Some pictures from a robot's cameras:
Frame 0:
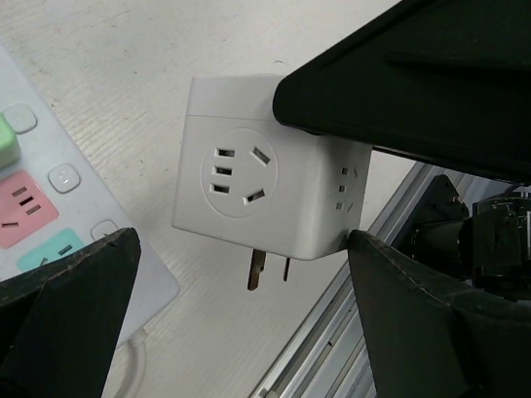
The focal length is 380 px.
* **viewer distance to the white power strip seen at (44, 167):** 22 cm
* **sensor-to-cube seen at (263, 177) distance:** 12 cm
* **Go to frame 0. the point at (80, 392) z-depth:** 10 cm
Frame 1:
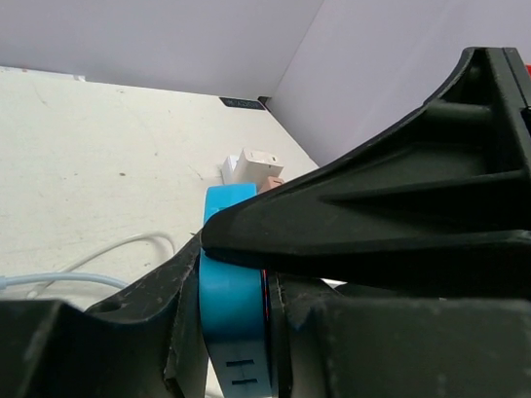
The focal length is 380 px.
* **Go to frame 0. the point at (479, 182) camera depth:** 52 cm
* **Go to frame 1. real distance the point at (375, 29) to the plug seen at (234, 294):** 72 cm
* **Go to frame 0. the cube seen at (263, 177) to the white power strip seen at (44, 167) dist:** 16 cm
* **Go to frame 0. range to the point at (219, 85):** 13 cm
